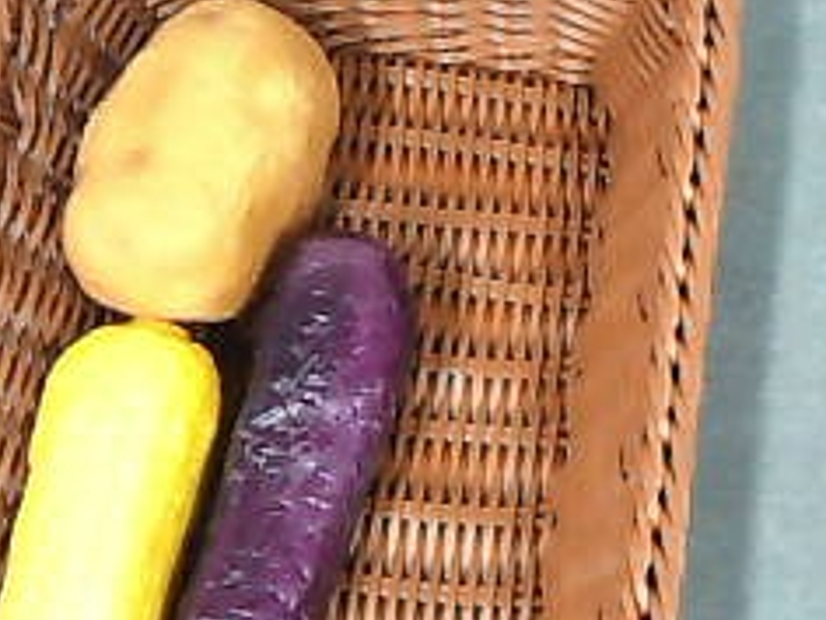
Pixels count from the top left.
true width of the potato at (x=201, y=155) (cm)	5.9
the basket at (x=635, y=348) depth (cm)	40.5
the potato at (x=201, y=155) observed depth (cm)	39.5
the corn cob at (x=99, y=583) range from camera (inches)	14.9
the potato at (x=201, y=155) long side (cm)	8.9
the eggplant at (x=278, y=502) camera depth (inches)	15.4
